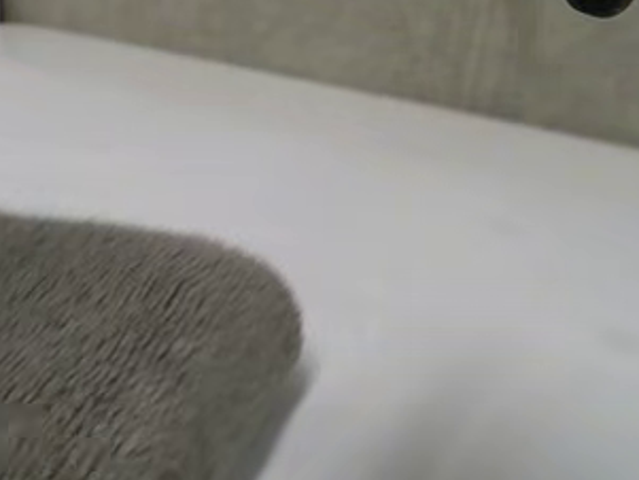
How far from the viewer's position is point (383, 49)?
75.0 centimetres

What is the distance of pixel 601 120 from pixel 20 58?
531mm

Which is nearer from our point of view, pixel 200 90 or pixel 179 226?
pixel 179 226

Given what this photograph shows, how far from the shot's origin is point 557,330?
1.267ft

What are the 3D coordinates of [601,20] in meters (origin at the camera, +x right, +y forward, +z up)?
(0.215, 0.660, 0.169)

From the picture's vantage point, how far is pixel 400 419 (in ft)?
1.035

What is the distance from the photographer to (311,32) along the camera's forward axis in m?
0.777

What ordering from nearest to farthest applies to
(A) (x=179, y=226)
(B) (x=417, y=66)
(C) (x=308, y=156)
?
(A) (x=179, y=226)
(C) (x=308, y=156)
(B) (x=417, y=66)

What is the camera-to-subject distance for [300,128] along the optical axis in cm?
64.4

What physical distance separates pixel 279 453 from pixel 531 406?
10.3cm

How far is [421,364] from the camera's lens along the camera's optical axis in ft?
1.143

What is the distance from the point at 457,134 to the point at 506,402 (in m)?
0.373

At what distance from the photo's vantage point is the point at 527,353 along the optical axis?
36.4 centimetres

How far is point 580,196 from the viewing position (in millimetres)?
563

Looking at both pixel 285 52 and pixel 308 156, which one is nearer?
pixel 308 156

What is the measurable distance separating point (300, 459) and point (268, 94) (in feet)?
1.615

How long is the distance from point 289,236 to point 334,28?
0.370 metres

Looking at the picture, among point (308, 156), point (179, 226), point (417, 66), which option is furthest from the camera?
point (417, 66)

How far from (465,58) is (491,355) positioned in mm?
415

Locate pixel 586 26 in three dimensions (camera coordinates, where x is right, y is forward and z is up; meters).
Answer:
(0.205, 0.664, 0.165)

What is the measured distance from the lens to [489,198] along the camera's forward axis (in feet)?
1.768

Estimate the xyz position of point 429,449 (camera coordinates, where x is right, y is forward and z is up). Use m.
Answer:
(0.038, 0.302, -0.074)
